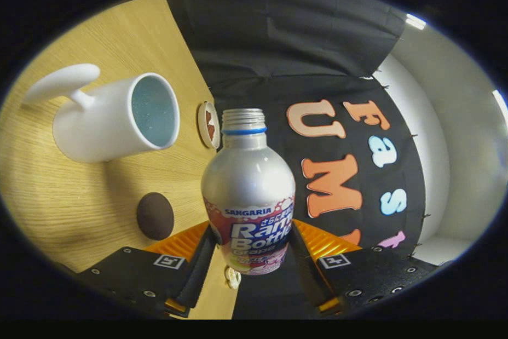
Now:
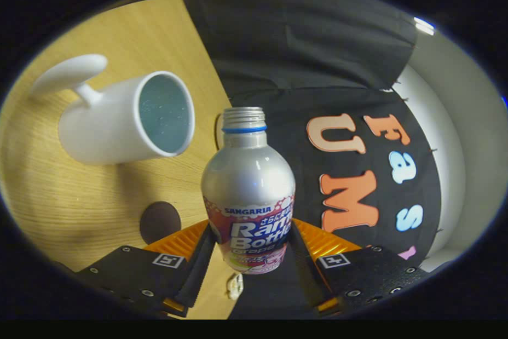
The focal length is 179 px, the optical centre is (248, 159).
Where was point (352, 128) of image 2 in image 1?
[332, 113]
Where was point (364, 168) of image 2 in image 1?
[345, 153]
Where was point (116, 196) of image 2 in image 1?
[113, 191]
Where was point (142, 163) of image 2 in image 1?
[132, 157]
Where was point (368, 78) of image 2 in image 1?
[349, 66]
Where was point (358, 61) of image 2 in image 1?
[339, 49]
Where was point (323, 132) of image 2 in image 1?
[303, 118]
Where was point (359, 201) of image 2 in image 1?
[342, 185]
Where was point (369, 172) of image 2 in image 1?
[349, 156]
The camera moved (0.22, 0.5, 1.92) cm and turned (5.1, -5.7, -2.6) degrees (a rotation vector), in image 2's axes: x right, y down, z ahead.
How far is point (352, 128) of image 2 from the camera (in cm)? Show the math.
In image 1: (332, 113)
Lens distortion: too large to triangulate
Depth ~ 85.0 cm
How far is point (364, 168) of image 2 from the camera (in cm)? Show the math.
In image 1: (345, 153)
Lens distortion: too large to triangulate
Depth ~ 78.1 cm
